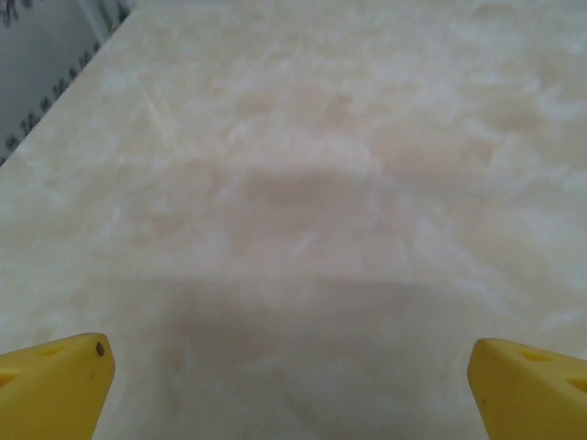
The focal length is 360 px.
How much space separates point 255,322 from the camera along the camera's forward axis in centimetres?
16.7

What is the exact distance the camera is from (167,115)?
0.277 metres

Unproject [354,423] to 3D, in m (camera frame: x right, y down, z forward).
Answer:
(0.026, 0.077, 0.138)

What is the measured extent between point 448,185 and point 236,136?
141 mm

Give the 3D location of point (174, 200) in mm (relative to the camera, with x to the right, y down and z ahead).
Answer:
(-69, -14, 221)

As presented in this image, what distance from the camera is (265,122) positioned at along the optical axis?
10.10 inches

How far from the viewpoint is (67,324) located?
7.03 inches

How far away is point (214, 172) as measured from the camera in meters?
0.232

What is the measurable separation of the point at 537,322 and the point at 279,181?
0.147 meters

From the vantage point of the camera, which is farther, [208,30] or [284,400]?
[208,30]

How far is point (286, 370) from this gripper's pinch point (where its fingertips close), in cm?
6.5

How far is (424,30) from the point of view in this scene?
0.999 ft

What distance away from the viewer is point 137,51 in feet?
1.143

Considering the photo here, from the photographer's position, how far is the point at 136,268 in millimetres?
194

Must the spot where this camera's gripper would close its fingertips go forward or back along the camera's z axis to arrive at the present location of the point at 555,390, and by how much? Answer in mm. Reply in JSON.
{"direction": "back", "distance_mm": 28}

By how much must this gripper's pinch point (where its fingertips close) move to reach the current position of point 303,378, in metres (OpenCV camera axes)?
(0.006, 0.030, 0.056)

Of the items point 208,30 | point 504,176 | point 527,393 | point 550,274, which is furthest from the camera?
point 208,30

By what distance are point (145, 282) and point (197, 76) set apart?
0.644 ft

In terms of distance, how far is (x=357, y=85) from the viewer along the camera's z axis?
0.269 meters

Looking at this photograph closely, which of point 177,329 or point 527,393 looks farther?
point 177,329

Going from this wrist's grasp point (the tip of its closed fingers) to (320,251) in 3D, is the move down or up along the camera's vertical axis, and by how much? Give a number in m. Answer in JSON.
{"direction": "up", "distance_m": 0.020}

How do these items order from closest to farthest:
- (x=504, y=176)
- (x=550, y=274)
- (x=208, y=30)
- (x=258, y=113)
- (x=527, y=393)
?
(x=527, y=393), (x=550, y=274), (x=504, y=176), (x=258, y=113), (x=208, y=30)

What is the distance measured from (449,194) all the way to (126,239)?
18.4cm

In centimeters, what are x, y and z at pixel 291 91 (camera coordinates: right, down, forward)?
(0.3, -10.1, 27.6)

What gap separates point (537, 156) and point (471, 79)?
0.083 m

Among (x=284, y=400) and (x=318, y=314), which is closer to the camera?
(x=284, y=400)

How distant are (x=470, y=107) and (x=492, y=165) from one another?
54mm
